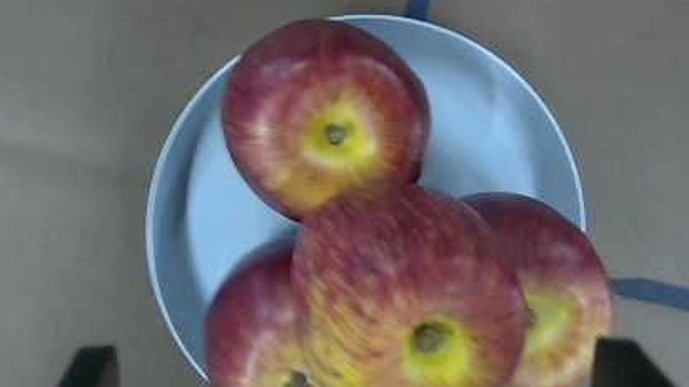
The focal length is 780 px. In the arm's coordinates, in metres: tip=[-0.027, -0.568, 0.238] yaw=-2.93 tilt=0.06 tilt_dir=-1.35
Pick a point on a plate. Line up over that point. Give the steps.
Plate: pixel (491, 119)
Spot straight below the gripper: (335, 262)
Gap right in the image: about 0.074 m
Gap up in the image: about 0.033 m
Image right, in the arm's axes = (cos(yaw), sin(yaw)) = (cos(-2.93), sin(-2.93)) = (-0.978, -0.210)
Image up, in the arm's axes = (-sin(yaw), cos(yaw)) = (0.210, -0.978)
Move = gap right * image right + gap up * image up = 0.074 * (-0.978, -0.210) + 0.033 * (0.210, -0.978) = (-0.065, -0.048) m
Goal = tip + move = (-0.027, -0.568) + (-0.065, -0.048) = (-0.092, -0.616) m
Length of the move = sqrt((-0.065)^2 + (-0.048)^2) = 0.081 m
Lined up before the move (within 0.02 m)? 0.081 >= 0.02, so no
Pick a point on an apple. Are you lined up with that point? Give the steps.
Apple: pixel (416, 307)
Spot straight below the gripper: (335, 262)
Gap right in the image: about 0.023 m
Gap up in the image: about -0.011 m
Image right, in the arm's axes = (cos(yaw), sin(yaw)) = (cos(-2.93), sin(-2.93)) = (-0.978, -0.210)
Image up, in the arm's axes = (-sin(yaw), cos(yaw)) = (0.210, -0.978)
Move = gap right * image right + gap up * image up = 0.023 * (-0.978, -0.210) + (-0.011) * (0.210, -0.978) = (-0.025, 0.006) m
Goal = tip + move = (-0.027, -0.568) + (-0.025, 0.006) = (-0.052, -0.562) m
Length of the move = sqrt((-0.025)^2 + 0.006^2) = 0.026 m
Lined up (within 0.02 m)? 0.026 >= 0.02, so no
